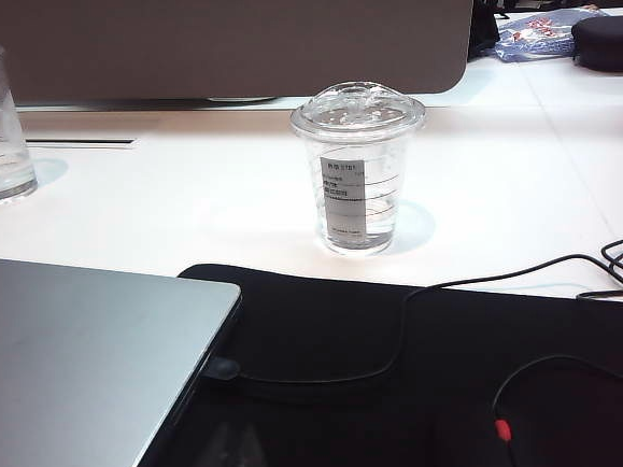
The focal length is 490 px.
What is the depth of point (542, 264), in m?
0.362
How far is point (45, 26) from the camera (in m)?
0.688
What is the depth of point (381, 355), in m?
0.286
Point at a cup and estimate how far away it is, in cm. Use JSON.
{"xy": [356, 128], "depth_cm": 32.5}
